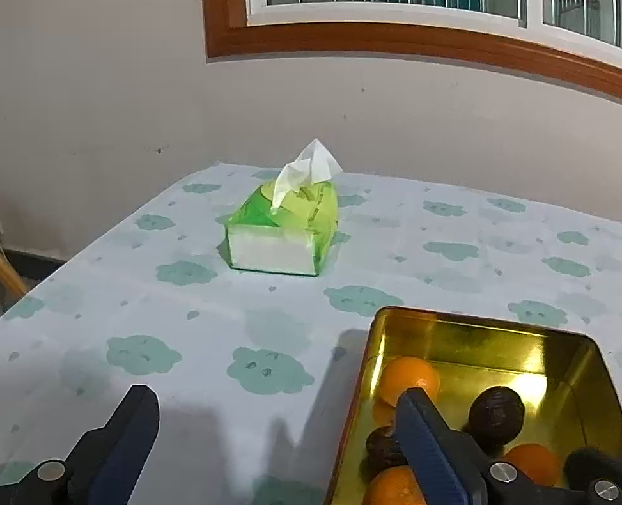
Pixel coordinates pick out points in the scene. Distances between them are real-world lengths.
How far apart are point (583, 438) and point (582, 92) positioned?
757 millimetres

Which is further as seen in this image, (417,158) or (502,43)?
(417,158)

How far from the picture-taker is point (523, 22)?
71.2cm

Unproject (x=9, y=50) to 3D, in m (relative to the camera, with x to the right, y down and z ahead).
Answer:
(-1.067, -0.783, 0.980)

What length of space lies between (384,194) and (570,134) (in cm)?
49.9

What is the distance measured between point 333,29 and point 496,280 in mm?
641

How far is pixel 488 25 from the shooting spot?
728 mm

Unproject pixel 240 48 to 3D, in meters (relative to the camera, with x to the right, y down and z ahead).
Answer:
(-0.153, -0.481, 0.822)

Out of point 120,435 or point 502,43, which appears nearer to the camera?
point 120,435

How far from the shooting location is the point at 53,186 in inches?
47.50

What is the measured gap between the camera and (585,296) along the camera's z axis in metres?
0.363

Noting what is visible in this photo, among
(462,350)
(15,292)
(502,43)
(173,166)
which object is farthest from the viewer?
(173,166)

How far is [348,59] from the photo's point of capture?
78.3 cm

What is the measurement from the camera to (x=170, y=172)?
1036mm

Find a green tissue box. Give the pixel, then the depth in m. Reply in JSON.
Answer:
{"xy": [284, 231], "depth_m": 0.378}

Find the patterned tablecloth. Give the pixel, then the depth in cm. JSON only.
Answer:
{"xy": [210, 340], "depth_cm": 31.0}

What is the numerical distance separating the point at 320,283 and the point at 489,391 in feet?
0.653

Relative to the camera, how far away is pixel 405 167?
84.9 centimetres

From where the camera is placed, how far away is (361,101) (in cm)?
81.7
